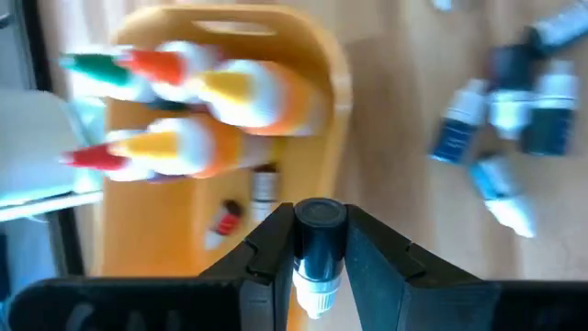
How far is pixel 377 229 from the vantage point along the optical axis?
0.274 feet

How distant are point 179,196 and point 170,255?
4.7 centimetres

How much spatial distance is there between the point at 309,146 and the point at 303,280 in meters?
0.123

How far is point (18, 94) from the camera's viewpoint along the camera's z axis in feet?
0.729

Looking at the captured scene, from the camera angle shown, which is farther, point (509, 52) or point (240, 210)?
point (240, 210)

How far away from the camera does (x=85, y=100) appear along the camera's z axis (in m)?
0.288

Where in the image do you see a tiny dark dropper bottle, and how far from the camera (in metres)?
(319, 241), 0.090 metres

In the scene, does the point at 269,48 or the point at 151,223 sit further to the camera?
the point at 151,223

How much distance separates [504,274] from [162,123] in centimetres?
20.3

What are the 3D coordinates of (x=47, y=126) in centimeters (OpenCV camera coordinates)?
(-19.2, -3.2, 22.7)

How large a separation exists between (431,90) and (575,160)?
8.1cm

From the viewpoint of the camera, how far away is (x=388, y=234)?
0.262ft

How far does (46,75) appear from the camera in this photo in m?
0.323

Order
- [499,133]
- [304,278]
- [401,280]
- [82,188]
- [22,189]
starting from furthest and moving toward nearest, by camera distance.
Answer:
[82,188] > [22,189] > [499,133] > [304,278] > [401,280]

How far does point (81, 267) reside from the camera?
1.089 feet

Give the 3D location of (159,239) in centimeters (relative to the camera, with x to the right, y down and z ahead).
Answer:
(-10.6, 5.6, 23.0)

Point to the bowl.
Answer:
[335,84]

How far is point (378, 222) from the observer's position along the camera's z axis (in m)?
0.089

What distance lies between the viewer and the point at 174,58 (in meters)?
0.123
